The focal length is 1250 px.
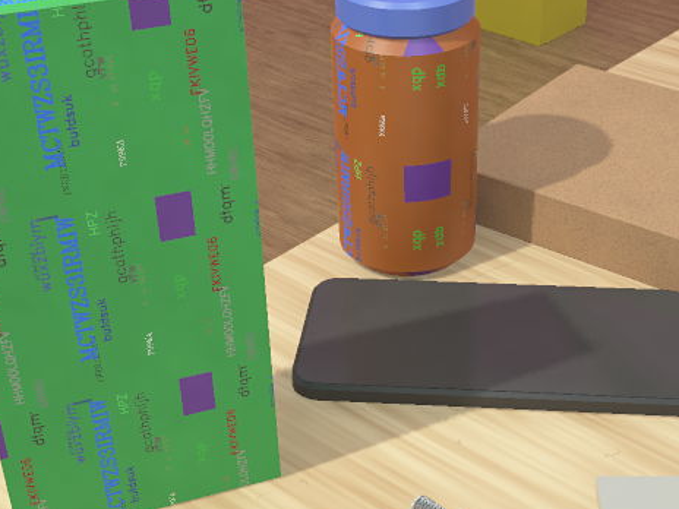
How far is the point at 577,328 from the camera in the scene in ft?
1.64

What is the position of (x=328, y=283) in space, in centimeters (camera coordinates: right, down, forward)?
(-0.5, 1.2, 53.5)

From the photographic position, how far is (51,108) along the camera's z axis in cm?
34.9

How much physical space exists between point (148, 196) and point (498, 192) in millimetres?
237

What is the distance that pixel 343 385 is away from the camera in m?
0.47

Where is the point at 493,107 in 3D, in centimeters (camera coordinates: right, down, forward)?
(26.4, -25.1, 213.3)

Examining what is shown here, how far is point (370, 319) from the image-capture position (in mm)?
511

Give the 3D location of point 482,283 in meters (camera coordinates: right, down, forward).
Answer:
(0.061, 0.012, 0.531)

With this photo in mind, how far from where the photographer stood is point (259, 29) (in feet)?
8.08

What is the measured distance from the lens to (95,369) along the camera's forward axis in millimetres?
396

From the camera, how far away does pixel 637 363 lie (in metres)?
0.48

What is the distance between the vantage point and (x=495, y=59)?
7.572 feet

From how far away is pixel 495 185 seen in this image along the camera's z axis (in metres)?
0.57
